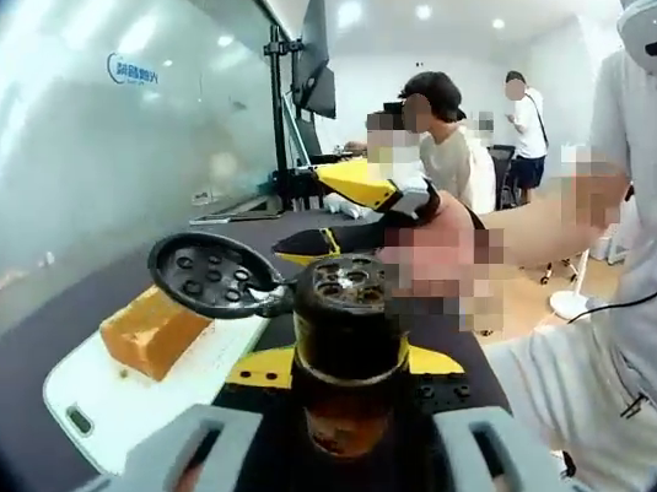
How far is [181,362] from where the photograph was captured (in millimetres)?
175

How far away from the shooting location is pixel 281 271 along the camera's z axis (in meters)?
0.352

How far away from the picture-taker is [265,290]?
10.7 cm

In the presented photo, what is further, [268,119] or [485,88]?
[485,88]

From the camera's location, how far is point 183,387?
0.487 ft

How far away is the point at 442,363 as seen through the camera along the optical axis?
8.6cm

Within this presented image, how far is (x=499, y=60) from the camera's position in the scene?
7.039 feet

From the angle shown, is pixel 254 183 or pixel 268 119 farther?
pixel 268 119

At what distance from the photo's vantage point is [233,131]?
1271 millimetres

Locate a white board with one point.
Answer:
[124, 403]

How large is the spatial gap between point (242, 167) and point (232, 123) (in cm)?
26.7

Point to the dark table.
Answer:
(14,372)

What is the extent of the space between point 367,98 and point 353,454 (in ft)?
11.919

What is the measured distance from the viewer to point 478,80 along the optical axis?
2.504 metres

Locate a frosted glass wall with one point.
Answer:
(87, 126)

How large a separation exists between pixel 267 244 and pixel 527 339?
0.505 m

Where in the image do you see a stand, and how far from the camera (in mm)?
(279, 114), 870 mm

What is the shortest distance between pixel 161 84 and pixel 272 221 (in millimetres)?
679

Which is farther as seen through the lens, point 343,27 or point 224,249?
point 343,27

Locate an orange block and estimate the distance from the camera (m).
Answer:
(151, 329), 0.163 m

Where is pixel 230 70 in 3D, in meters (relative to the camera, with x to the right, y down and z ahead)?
(-0.565, -0.974, 1.136)

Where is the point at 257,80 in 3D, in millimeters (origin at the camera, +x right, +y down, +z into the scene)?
(-520, -1167, 1522)

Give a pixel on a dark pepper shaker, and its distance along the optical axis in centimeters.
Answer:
[345,324], 7.2 centimeters
